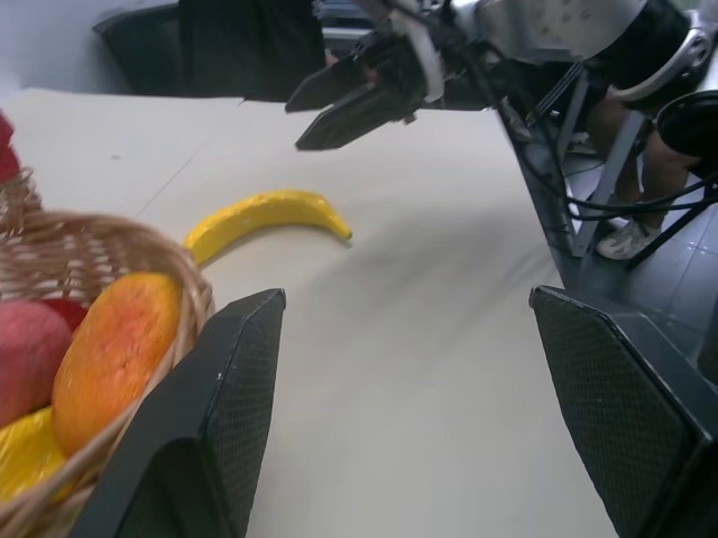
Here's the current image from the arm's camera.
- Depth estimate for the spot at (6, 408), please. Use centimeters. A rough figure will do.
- Roughly 21 cm.
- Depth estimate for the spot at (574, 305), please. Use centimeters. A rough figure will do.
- Roughly 8 cm.
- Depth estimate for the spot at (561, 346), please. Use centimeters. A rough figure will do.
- Roughly 9 cm.
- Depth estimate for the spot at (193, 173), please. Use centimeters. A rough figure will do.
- Roughly 51 cm.
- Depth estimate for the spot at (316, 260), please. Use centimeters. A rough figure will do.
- Roughly 38 cm.
